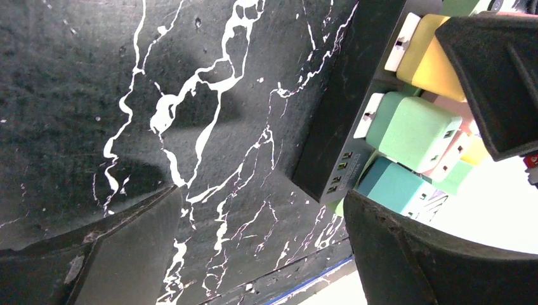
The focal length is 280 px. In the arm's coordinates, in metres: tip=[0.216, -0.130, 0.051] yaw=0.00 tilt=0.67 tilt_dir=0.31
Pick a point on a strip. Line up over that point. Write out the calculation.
Strip: pixel (342, 127)
Where the gripper would land: (225, 154)
Gap right in the picture ≈ 0.076 m
Gap up in the picture ≈ 0.004 m
Picture right, in the arm's axes = (cos(yaw), sin(yaw)) = (cos(0.00), sin(0.00)) = (1.000, 0.000)
Picture up, in the arm's axes = (-sin(yaw), cos(yaw)) = (0.000, 1.000)
Move = gap right × picture right + gap up × picture up = 0.076 × (1.000, 0.000) + 0.004 × (0.000, 1.000) = (0.076, 0.004) m
New position = tip + move = (0.216, -0.130) + (0.076, 0.004) = (0.292, -0.126) m
Length of the move = √(0.076² + 0.004²) = 0.076 m
Lined up before moving (within 0.02 m)? 0.076 ≥ 0.02, so no
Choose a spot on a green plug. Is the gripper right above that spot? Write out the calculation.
Green plug: pixel (412, 130)
Where the gripper would land: (225, 154)
Gap right in the picture ≈ 0.099 m
Gap up in the picture ≈ 0.011 m
Picture right, in the arm's axes = (cos(yaw), sin(yaw)) = (cos(0.00), sin(0.00)) = (1.000, 0.000)
Picture up, in the arm's axes = (-sin(yaw), cos(yaw)) = (0.000, 1.000)
Move = gap right × picture right + gap up × picture up = 0.099 × (1.000, 0.000) + 0.011 × (0.000, 1.000) = (0.099, 0.011) m
New position = tip + move = (0.216, -0.130) + (0.099, 0.011) = (0.315, -0.119) m
Length of the move = √(0.099² + 0.011²) = 0.100 m
Lined up (within 0.02 m)? 0.100 ≥ 0.02, so no
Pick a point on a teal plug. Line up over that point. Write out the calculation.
Teal plug: pixel (393, 187)
Where the gripper would land: (225, 154)
Gap right in the picture ≈ 0.121 m
Gap up in the picture ≈ -0.058 m
Picture right, in the arm's axes = (cos(yaw), sin(yaw)) = (cos(0.00), sin(0.00)) = (1.000, 0.000)
Picture up, in the arm's axes = (-sin(yaw), cos(yaw)) = (0.000, 1.000)
Move = gap right × picture right + gap up × picture up = 0.121 × (1.000, 0.000) + (-0.058) × (0.000, 1.000) = (0.121, -0.058) m
New position = tip + move = (0.216, -0.130) + (0.121, -0.058) = (0.337, -0.188) m
Length of the move = √(0.121² + (-0.058)²) = 0.134 m
Lined up before moving (within 0.02 m)? 0.134 ≥ 0.02, so no
